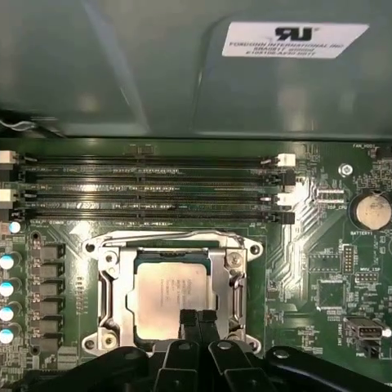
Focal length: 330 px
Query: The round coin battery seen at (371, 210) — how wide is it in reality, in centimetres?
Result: I'd estimate 2.2 centimetres.
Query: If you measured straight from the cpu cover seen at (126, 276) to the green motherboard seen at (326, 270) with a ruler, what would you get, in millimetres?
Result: Close to 114 millimetres.
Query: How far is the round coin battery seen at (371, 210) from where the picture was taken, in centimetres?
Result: It's 18.0 centimetres away.
